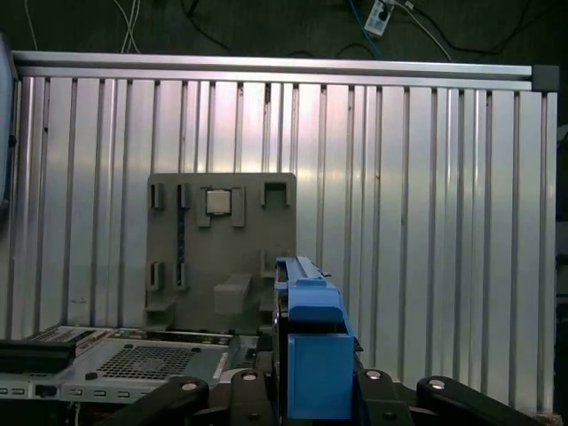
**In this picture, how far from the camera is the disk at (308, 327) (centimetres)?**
11.8 cm

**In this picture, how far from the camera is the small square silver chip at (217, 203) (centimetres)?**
48.4 cm

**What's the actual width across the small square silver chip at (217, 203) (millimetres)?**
32 mm

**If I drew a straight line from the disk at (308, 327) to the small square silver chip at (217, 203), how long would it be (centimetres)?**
38.2 cm

